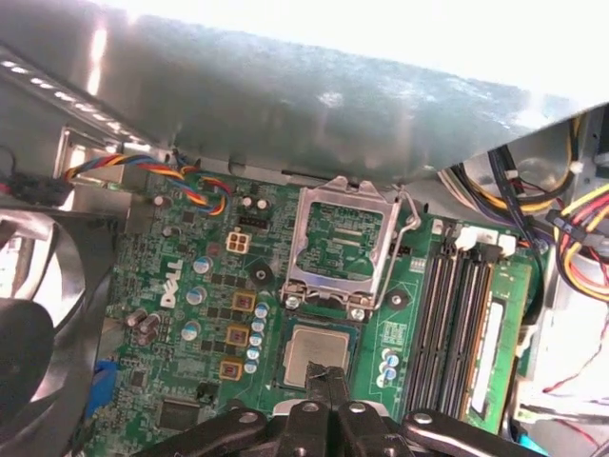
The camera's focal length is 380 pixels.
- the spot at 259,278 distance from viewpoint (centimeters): 20.4
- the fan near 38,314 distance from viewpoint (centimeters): 11.3
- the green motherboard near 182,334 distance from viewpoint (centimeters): 19.4
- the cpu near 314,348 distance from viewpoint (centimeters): 19.9
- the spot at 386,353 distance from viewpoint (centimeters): 20.5
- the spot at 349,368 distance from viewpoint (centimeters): 20.5
